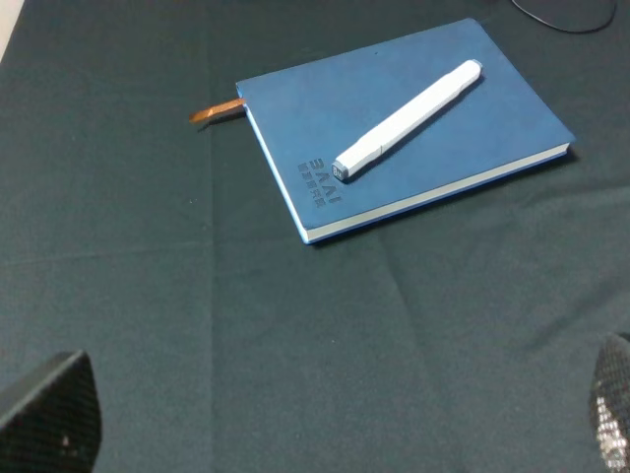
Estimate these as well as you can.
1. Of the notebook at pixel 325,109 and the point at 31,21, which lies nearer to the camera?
notebook at pixel 325,109
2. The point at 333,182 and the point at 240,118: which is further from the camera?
point at 240,118
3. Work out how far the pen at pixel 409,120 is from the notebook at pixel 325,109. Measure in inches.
2.5
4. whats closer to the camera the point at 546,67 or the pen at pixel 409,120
pen at pixel 409,120
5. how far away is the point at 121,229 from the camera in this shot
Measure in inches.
16.1
